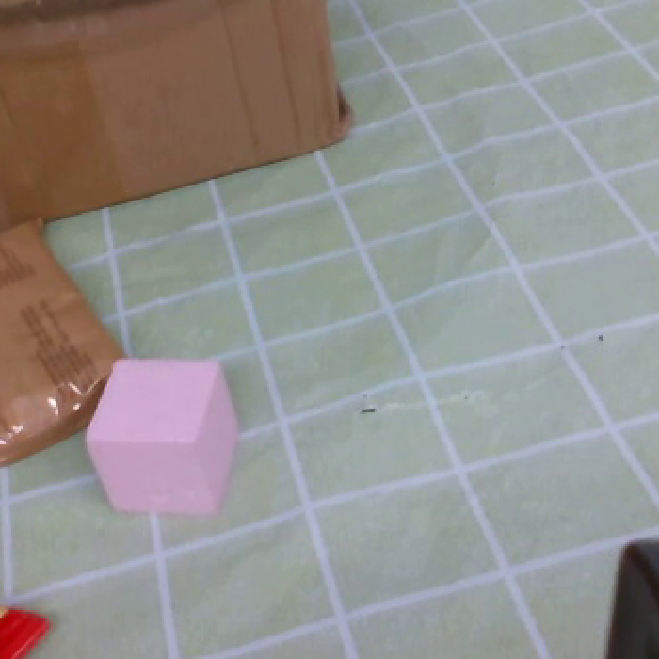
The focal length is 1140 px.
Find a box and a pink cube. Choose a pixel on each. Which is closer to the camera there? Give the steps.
Box: pixel (91, 29), depth: about 45.0 cm
Pink cube: pixel (162, 430), depth: about 35.3 cm
Comparison: 35.3 < 45.0
Closer to the camera: pink cube
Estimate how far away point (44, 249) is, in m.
0.475
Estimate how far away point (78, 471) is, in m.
0.397
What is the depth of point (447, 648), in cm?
32.1
